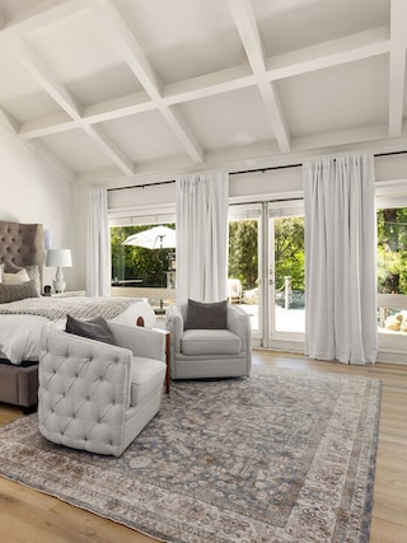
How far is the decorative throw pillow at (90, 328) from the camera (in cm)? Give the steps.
Opposite edges: (65, 325), (114, 337)
Real size ≈ 36.1 cm
Apparent size = sqrt((114 - 65)^2 + (337 - 325)^2) = 50 px
Focal length ≈ 400 px
Distance = focal length * real size / apparent size = 400 * 36.1 / 50 = 288.8 cm
